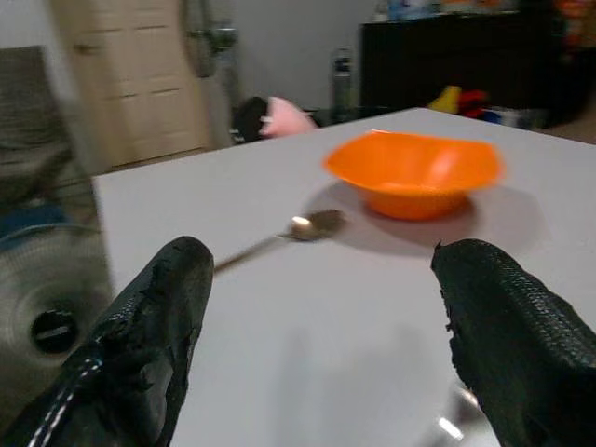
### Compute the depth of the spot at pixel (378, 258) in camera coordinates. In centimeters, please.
about 34.1 centimeters

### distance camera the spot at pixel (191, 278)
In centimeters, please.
about 8.7 centimeters

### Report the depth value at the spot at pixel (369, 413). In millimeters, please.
about 208 millimeters

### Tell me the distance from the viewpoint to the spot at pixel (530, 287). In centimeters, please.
about 7.0 centimeters

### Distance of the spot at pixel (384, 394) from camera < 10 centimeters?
no

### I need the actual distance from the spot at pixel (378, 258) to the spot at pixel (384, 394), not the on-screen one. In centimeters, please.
about 14.2 centimeters

